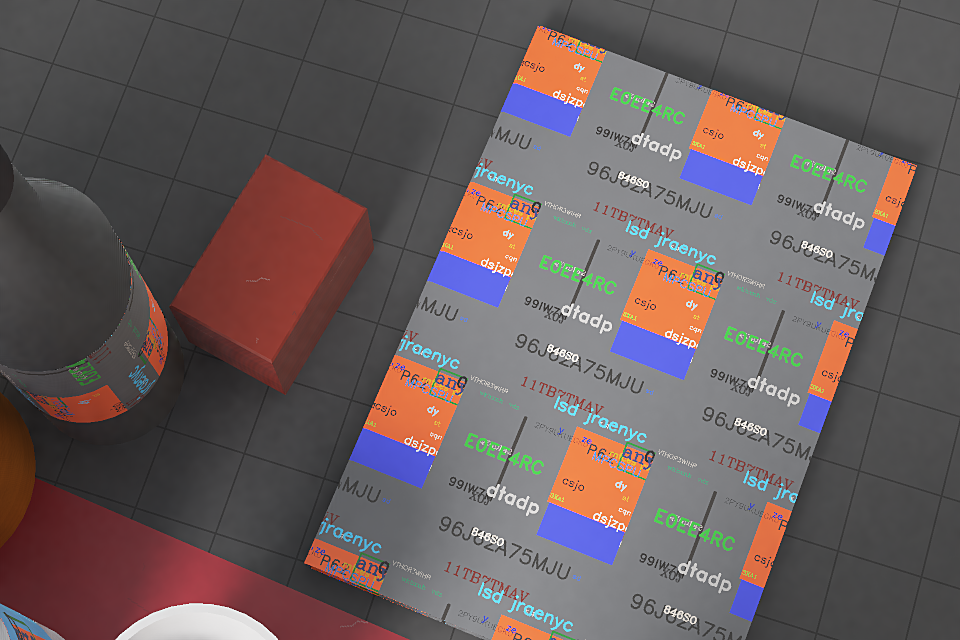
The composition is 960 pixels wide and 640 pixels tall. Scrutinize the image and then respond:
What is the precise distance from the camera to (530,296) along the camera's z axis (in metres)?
0.716

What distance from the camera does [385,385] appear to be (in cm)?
70.6

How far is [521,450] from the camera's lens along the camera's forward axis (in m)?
0.699

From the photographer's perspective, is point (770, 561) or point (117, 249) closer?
point (117, 249)

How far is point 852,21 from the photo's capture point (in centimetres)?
76.1

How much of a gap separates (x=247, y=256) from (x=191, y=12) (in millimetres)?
139

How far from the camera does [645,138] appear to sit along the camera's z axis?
0.735 meters

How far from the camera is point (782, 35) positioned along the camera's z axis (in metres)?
0.759

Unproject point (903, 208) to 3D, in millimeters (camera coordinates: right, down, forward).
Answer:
(173, -46, 737)

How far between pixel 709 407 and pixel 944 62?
0.184 m

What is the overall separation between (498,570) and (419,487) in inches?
1.74

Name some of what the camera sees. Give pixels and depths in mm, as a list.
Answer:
- block [274, 274]: 676 mm

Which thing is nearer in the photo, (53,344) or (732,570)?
(53,344)

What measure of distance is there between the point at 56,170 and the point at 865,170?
331 millimetres

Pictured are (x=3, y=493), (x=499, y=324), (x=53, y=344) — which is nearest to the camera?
(x=53, y=344)

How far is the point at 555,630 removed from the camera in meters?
0.679

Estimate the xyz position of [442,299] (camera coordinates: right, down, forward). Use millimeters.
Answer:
(-15, -8, 716)

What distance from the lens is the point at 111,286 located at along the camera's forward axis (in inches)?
22.91
